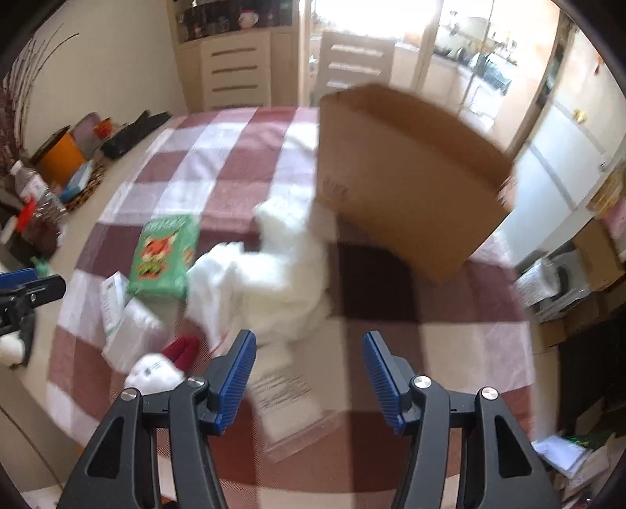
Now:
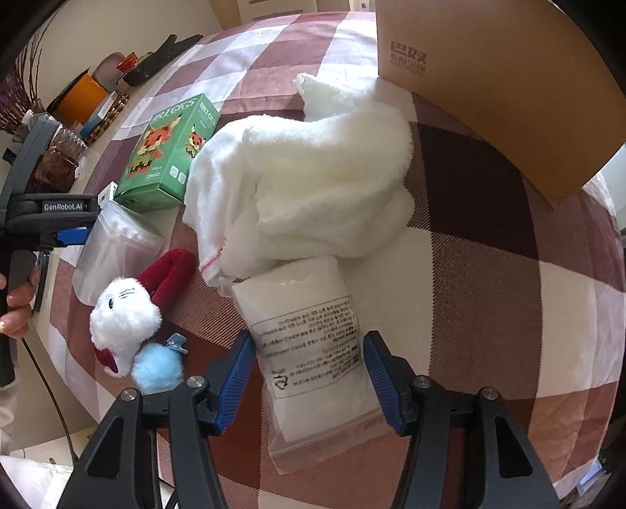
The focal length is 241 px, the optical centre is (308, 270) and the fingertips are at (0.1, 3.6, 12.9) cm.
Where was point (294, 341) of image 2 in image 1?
[270, 385]
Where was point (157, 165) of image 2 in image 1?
[165, 276]
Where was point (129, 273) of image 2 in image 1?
[150, 350]
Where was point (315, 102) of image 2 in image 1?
[268, 233]
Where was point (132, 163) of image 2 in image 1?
[140, 266]
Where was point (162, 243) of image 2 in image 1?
[169, 328]
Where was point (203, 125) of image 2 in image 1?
[191, 242]
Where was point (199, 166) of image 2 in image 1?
[199, 283]
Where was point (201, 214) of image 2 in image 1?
[208, 318]
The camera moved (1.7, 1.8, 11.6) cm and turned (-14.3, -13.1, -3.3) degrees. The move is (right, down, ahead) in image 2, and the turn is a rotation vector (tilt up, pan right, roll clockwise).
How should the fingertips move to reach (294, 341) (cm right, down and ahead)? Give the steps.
In image 1: (270, 385)
Lens distortion: too large to triangulate
Depth ≈ 11.0 cm
Right of the camera ≈ -0.7 cm
Down from the camera ≈ 3.4 cm
From the fingertips = (right, down, depth) − fingertips = (-0.7, 3.4, 11.0) − (0.1, 3.6, 12.9) = (-0.8, -0.2, -1.9) cm
Is that point where the fingertips would close? yes
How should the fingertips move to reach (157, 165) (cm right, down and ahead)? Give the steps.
In image 1: (165, 276)
Lens distortion: too large to triangulate
Depth ≈ 15.4 cm
Right of the camera ≈ -12.3 cm
Down from the camera ≈ -8.5 cm
From the fingertips = (right, down, depth) − fingertips = (-12.3, -8.5, 15.4) − (0.1, 3.6, 12.9) = (-12.4, -12.1, 2.5) cm
Is that point where the fingertips would close? no
